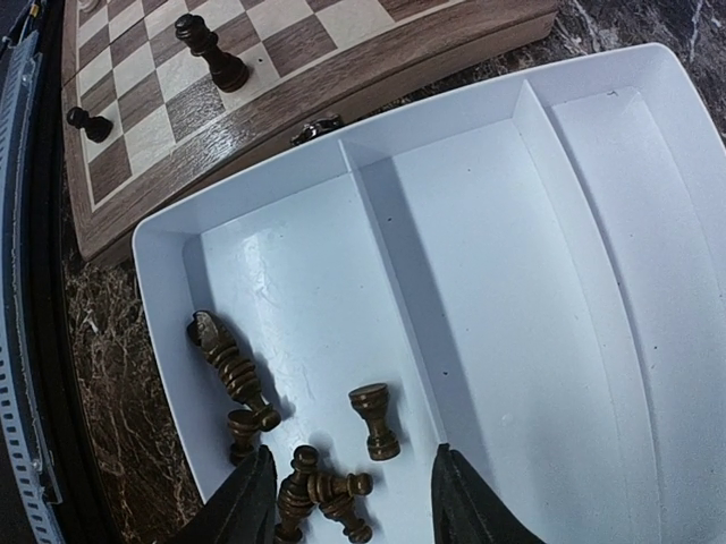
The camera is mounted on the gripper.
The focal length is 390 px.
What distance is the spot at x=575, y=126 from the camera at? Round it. About 16 centimeters from the camera.
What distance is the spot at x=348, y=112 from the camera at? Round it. About 17 centimeters from the camera.
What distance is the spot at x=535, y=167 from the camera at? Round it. About 16 centimeters from the camera.
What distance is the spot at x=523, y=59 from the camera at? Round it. About 17 centimeters from the camera.
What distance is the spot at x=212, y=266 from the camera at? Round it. About 18 centimeters from the camera.
